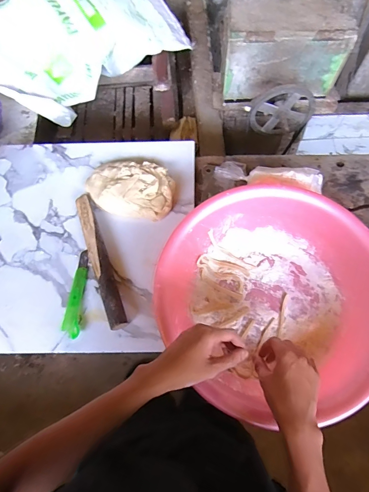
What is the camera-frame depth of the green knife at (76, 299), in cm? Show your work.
Edge pixels: (87, 253), (67, 335)
True span parallel to the image plane ≈ 16.9 cm
Span in pixels = √((87 − 67)² + (335 − 253)²) = 84 px
Focal length ≈ 320 px
Depth = focal length × true span / span in pixels = 320 × 16.9 / 84 = 64.4 cm
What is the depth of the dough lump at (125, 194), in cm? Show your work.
Edge pixels: (86, 182), (175, 194)
True span parallel to the image plane ≈ 19.7 cm
Span in pixels = √((175 − 86)² + (194 − 182)²) = 90 px
Depth = focal length × true span / span in pixels = 320 × 19.7 / 90 = 70.0 cm
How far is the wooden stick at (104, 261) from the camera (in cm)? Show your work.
Edge pixels: (79, 197), (120, 327)
True span parallel to the image plane ≈ 27.8 cm
Span in pixels = √((120 − 79)² + (327 − 197)²) = 136 px
Depth = focal length × true span / span in pixels = 320 × 27.8 / 136 = 65.4 cm
